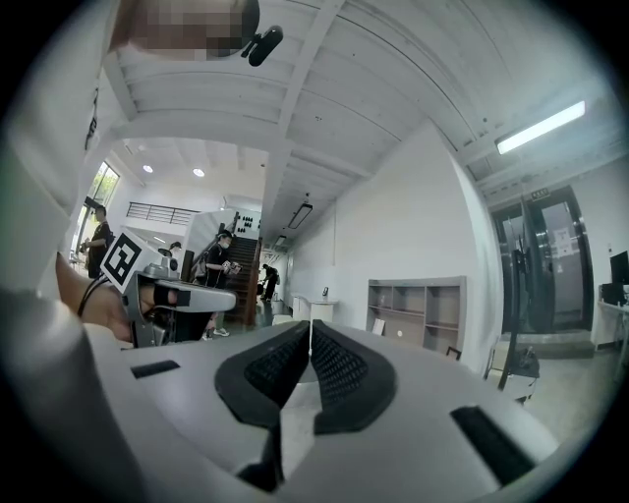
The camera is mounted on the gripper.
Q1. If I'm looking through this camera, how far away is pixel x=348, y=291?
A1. around 7 ft

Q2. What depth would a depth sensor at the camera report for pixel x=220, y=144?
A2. around 10 ft

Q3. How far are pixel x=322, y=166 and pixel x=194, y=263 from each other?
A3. around 11 ft

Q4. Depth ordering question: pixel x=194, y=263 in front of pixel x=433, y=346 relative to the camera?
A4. nope

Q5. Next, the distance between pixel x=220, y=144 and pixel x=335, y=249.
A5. around 13 ft

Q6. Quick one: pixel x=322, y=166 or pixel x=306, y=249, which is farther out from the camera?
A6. pixel x=306, y=249

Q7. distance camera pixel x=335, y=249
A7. around 9 ft

